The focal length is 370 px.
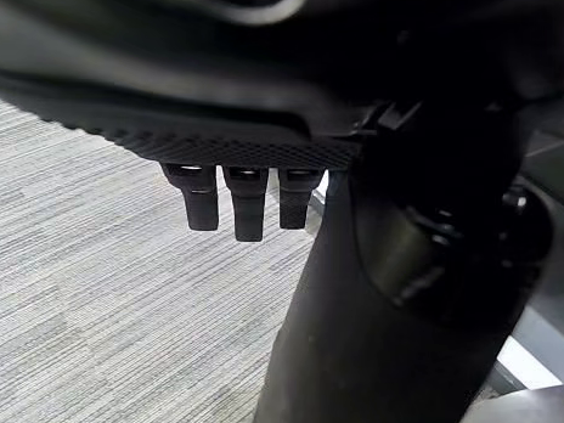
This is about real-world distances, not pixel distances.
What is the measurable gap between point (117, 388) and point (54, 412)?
83 mm

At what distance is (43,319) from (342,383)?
0.666 meters

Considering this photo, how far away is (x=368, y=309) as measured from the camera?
6.1 cm

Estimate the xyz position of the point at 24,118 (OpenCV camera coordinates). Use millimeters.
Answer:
(-582, -209, 860)

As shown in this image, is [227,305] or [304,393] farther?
[227,305]

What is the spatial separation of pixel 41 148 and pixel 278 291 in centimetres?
59.9

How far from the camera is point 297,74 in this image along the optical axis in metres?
0.051

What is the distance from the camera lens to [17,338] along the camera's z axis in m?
0.565

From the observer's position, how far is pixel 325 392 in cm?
6.7

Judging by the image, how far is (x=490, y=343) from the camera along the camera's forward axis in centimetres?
5.9

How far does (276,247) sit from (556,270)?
1.501ft

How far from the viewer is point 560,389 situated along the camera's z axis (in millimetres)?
120

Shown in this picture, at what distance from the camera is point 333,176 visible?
0.236 feet

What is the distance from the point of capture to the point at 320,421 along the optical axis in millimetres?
69

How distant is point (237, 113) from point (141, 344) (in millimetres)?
607

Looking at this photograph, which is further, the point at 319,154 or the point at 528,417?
the point at 528,417

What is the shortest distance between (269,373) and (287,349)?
1.1 centimetres

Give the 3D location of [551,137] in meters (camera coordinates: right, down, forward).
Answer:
(0.047, -0.013, 0.065)

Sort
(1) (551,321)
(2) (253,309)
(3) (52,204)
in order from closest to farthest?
(1) (551,321) → (2) (253,309) → (3) (52,204)

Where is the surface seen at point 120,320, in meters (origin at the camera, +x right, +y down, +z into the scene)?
(-0.262, 0.177, 0.598)

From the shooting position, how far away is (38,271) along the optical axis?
0.636m

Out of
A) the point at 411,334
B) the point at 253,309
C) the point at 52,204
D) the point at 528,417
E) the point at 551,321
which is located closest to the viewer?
the point at 411,334

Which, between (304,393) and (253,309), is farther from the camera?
(253,309)
